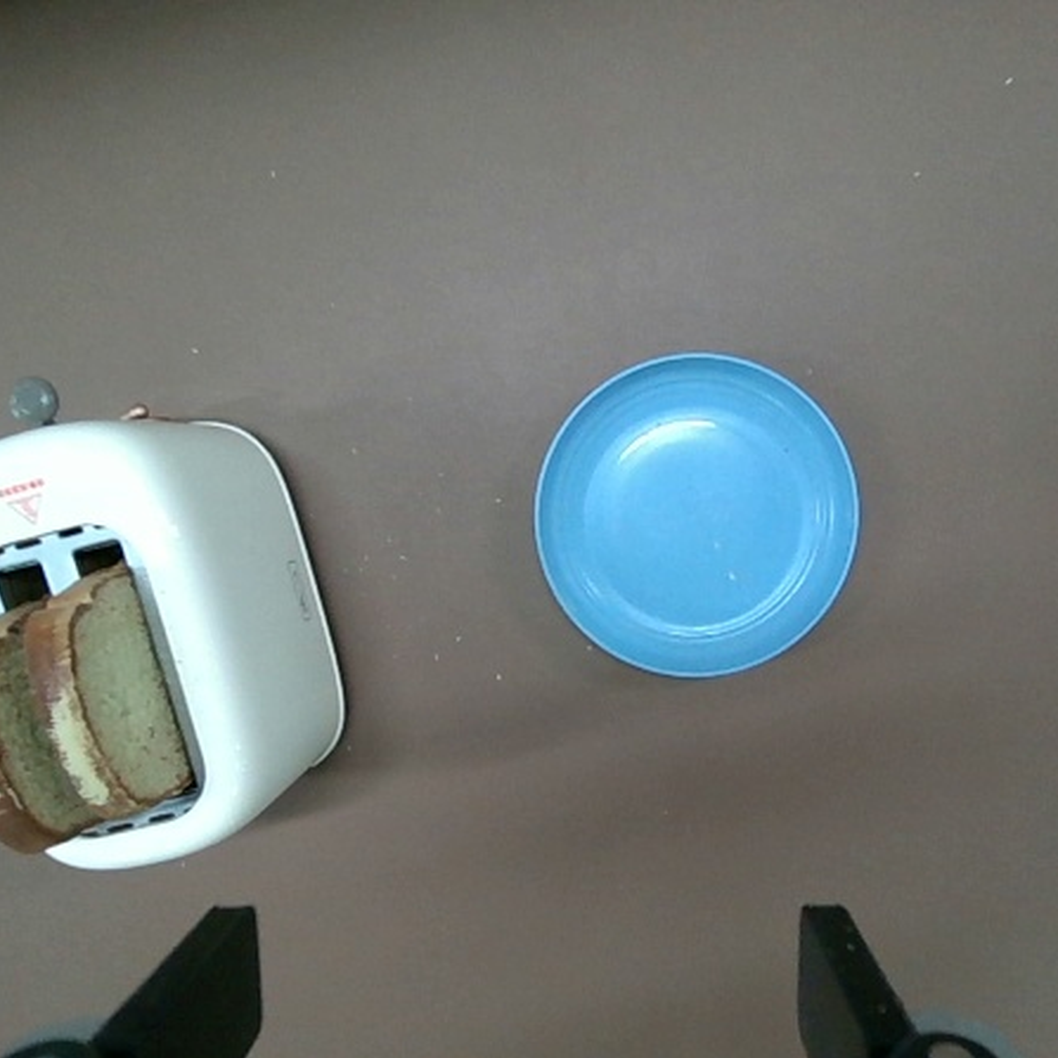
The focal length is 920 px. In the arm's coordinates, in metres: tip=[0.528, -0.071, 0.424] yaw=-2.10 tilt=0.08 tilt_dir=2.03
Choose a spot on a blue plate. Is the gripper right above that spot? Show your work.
Blue plate: at (694, 498)
Going straight down, the gripper lands at: (603, 573)
Gap right in the picture ≈ 0.057 m
Gap up in the picture ≈ 0.046 m
Picture right, in the arm's axes = (cos(yaw), sin(yaw)) = (cos(-2.10), sin(-2.10)) = (-0.505, -0.863)
Picture up, in the arm's axes = (-sin(yaw), cos(yaw)) = (0.863, -0.505)
Move = gap right × picture right + gap up × picture up = 0.057 × (-0.505, -0.863) + 0.046 × (0.863, -0.505) = (0.011, -0.072) m
New position = tip + move = (0.528, -0.071) + (0.011, -0.072) = (0.539, -0.143) m
Length of the move = √(0.011² + (-0.072)²) = 0.073 m
Lined up (within 0.02 m)? 0.073 ≥ 0.02, so no
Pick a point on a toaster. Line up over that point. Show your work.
Toaster: at (185, 502)
Going straight down, the gripper lands at: (603, 573)
Gap right in the picture ≈ -0.203 m
Gap up in the picture ≈ 0.058 m
Picture right, in the arm's axes = (cos(yaw), sin(yaw)) = (cos(-2.10), sin(-2.10)) = (-0.505, -0.863)
Picture up, in the arm's axes = (-sin(yaw), cos(yaw)) = (0.863, -0.505)
Move = gap right × picture right + gap up × picture up = -0.203 × (-0.505, -0.863) + 0.058 × (0.863, -0.505) = (0.153, 0.146) m
New position = tip + move = (0.528, -0.071) + (0.153, 0.146) = (0.681, 0.075) m
Length of the move = √(0.153² + 0.146²) = 0.211 m
Lined up before the move (within 0.02 m)? 0.211 ≥ 0.02, so no
